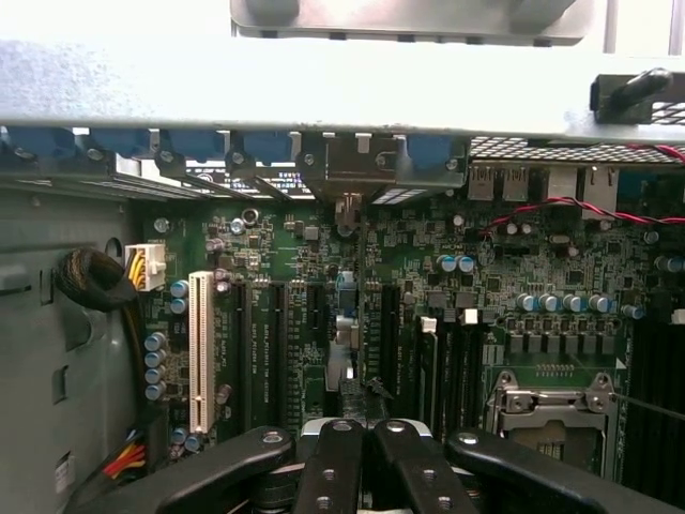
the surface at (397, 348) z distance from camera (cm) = 23.3
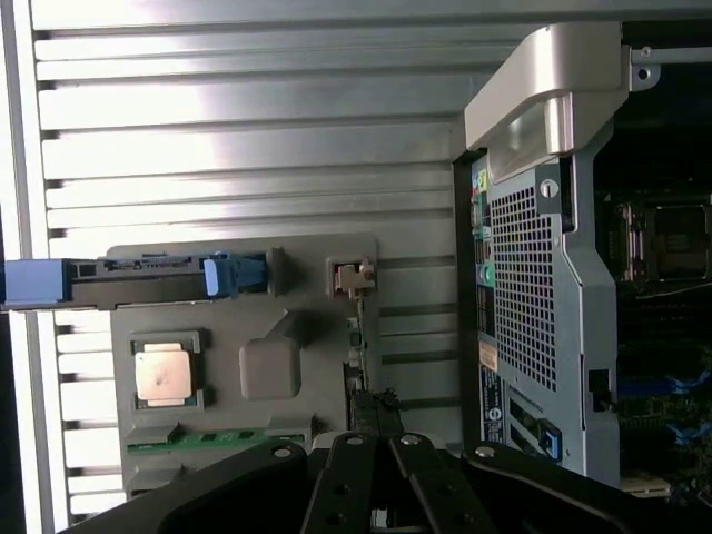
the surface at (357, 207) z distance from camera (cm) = 36.4
